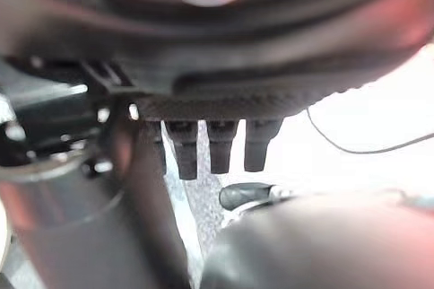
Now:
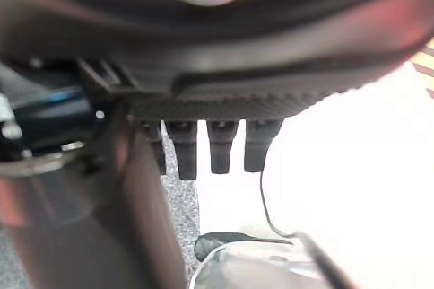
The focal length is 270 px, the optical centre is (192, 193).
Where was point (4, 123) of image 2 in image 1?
on the gripper
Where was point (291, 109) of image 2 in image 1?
on the gripper
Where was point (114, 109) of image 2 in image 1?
on the gripper
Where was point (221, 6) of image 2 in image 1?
on the gripper
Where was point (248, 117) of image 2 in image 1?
on the gripper
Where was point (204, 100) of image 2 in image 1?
on the gripper
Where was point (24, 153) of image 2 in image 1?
on the gripper
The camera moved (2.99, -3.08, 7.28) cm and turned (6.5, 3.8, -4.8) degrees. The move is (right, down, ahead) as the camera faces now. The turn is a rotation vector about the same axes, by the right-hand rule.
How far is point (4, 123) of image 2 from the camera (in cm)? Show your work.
Match in image 1: it moves with the camera, so can't triangulate
Estimated depth: about 5.3 cm
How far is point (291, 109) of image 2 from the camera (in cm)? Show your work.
Match in image 1: it moves with the camera, so can't triangulate
Estimated depth: about 7.1 cm
